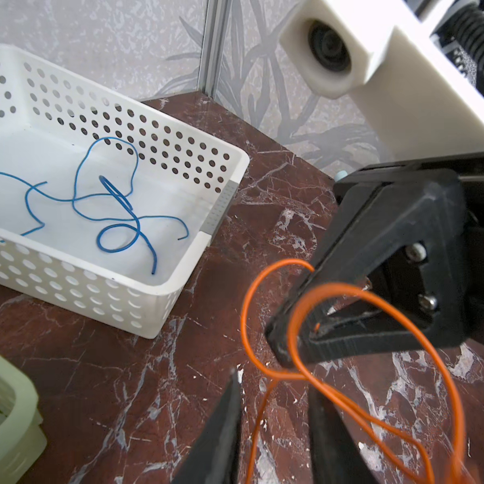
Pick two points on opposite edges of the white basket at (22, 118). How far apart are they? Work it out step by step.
Real span ≈ 22.2 cm
Edge pixels: (3, 285), (94, 82)
Span in the image = √((94 - 3)² + (285 - 82)²) = 222 px
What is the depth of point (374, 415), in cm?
25.8
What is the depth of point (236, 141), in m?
0.506
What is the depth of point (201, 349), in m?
0.244
